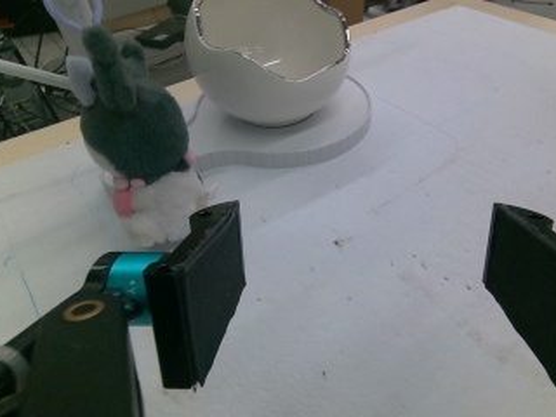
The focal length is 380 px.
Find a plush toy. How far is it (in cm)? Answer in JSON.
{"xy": [132, 120], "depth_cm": 20.6}
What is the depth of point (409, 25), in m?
0.542
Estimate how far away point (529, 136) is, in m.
0.349
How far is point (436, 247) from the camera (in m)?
0.257
